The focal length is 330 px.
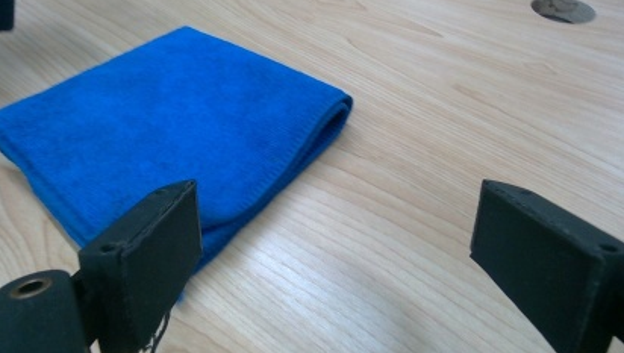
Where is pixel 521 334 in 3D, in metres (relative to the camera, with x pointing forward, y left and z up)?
(0.133, -0.084, -0.063)

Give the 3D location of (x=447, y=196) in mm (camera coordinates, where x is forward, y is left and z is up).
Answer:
(172, -71, -10)

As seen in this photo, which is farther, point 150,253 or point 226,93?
point 226,93

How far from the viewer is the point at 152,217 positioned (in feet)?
0.239

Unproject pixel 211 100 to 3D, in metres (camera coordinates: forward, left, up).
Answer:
(0.190, 0.059, 0.044)

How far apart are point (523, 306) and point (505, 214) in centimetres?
2.2

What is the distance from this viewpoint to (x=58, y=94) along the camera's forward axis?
0.190m

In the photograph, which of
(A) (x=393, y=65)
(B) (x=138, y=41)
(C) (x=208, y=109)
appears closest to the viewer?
(C) (x=208, y=109)

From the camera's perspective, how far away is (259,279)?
148 mm

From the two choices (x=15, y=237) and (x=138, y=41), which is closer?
(x=15, y=237)

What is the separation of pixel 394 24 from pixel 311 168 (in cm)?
16.6

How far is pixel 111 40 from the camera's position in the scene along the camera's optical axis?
26.7cm

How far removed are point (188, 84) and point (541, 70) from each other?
242 mm

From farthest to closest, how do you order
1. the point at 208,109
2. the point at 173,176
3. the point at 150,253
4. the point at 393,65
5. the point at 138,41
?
the point at 138,41 → the point at 393,65 → the point at 208,109 → the point at 173,176 → the point at 150,253

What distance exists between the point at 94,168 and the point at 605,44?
355 millimetres

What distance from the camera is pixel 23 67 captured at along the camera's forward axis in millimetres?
247

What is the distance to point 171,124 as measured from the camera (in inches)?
7.01

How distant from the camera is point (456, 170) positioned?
0.182 meters

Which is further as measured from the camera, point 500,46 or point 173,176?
point 500,46

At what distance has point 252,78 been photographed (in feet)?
0.653

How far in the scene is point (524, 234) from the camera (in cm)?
7.6

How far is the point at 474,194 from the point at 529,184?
0.032 meters
